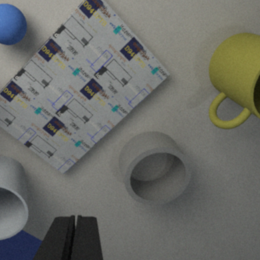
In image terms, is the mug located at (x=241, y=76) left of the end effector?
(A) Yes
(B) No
(B) No
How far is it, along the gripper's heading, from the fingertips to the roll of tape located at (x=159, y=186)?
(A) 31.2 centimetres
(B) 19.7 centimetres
(A) 31.2 centimetres
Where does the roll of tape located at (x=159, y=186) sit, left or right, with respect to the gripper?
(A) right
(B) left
(A) right
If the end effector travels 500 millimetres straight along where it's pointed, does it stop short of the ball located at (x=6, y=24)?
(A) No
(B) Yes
(A) No
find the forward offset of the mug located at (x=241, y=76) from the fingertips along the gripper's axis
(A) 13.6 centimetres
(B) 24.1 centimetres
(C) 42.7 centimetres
(B) 24.1 centimetres
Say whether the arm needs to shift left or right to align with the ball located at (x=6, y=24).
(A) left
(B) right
(A) left
